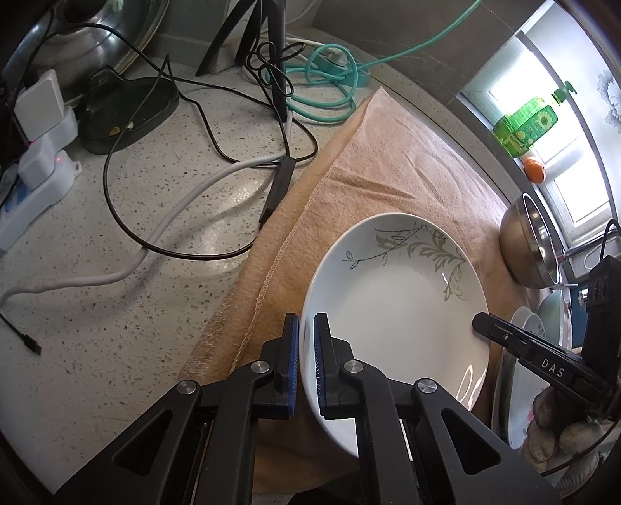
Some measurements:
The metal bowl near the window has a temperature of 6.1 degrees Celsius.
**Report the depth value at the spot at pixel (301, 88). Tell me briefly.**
It's roughly 0.290 metres from the lens.

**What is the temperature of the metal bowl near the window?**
The metal bowl is at 6.1 degrees Celsius.

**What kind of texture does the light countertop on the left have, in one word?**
Speckled

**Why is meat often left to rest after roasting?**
So it keeps its juices

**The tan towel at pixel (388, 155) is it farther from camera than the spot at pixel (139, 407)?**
yep

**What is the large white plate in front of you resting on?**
A tan towel

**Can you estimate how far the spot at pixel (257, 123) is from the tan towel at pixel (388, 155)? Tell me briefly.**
The distance is about 0.149 metres.

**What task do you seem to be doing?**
You seem to be gripping the edge of a plate to pick it up or move it.

